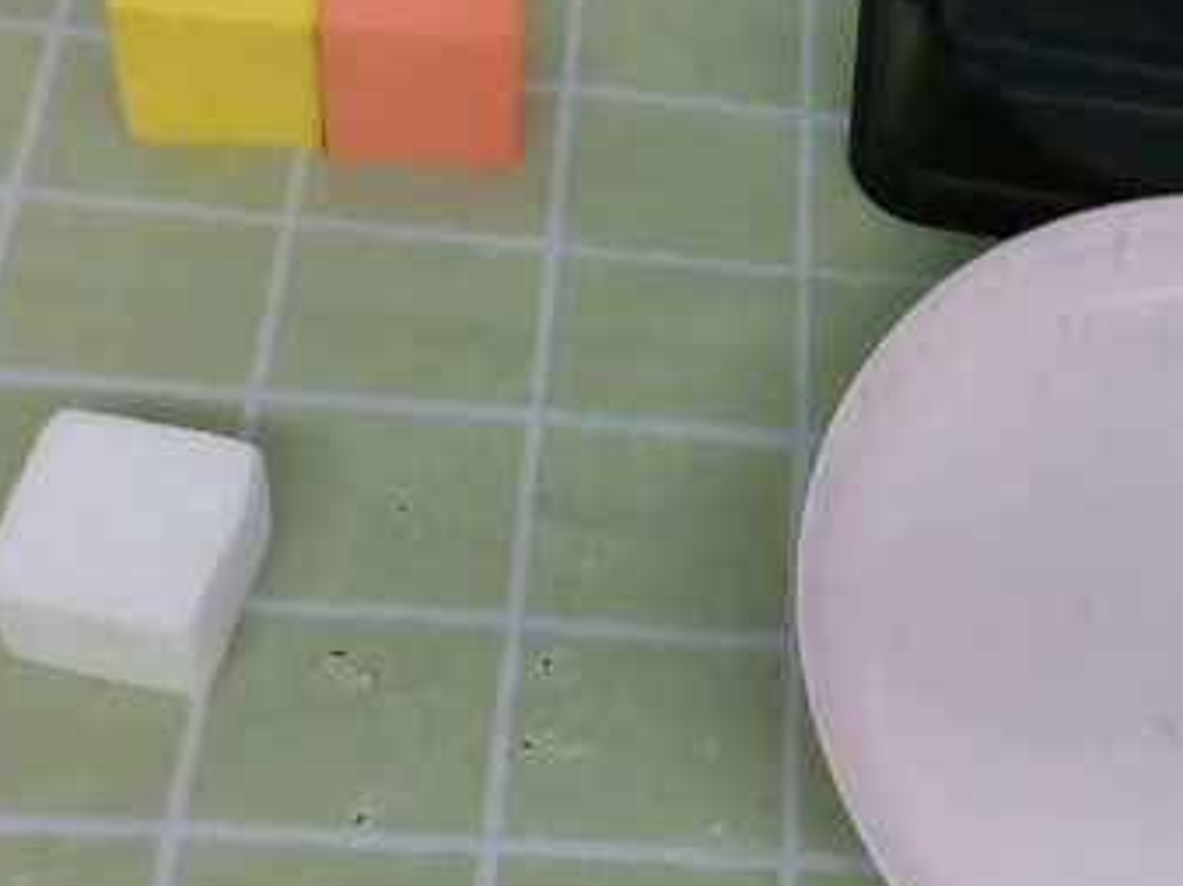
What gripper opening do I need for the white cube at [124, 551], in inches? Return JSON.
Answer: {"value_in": 1.6}
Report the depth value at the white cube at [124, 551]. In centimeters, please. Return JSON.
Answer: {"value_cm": 33.4}
